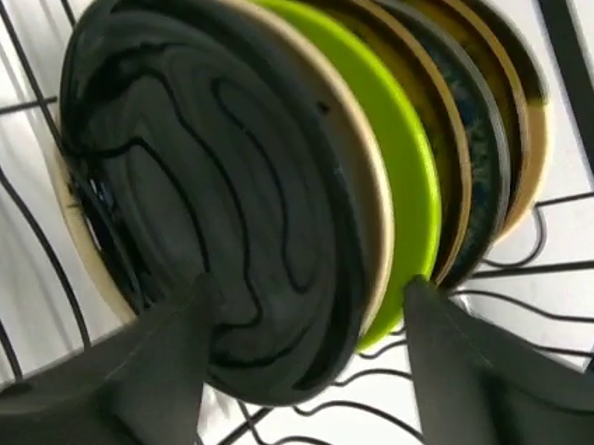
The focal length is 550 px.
Moving straight along its axis, the tool tip reaches the level of the lime green plate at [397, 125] after 51 mm.
The side offset from the fingertips to the lime green plate works out to 28 mm right.
The picture puts the rack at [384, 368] at a depth of 355 mm.
Relative to the end effector, the rack falls on the right.
